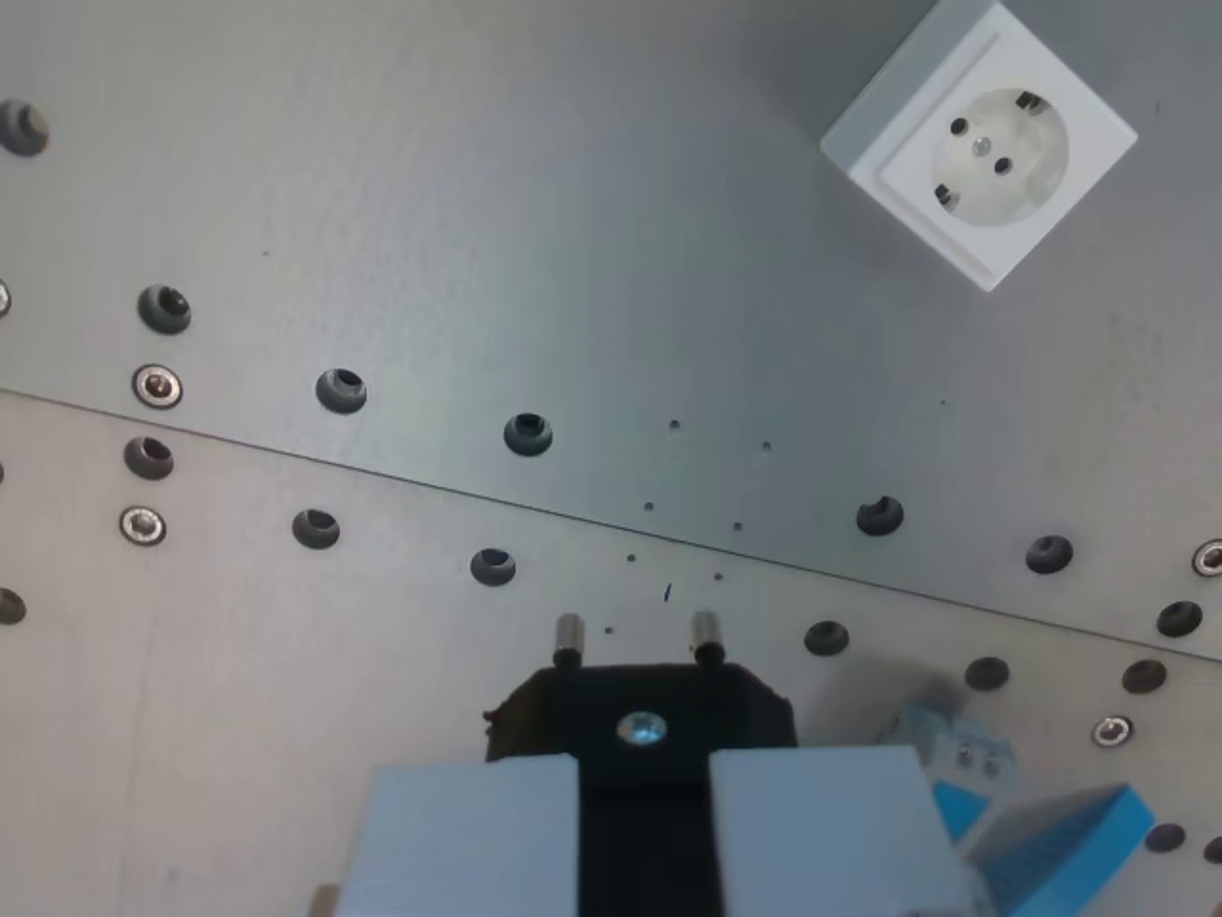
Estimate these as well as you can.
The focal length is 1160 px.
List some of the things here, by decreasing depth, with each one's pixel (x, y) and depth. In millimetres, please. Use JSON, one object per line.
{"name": "blue plastic part", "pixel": [1056, 872], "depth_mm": 507}
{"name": "blue plastic part", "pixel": [959, 809], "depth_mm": 464}
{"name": "white power socket", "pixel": [974, 134], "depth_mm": 349}

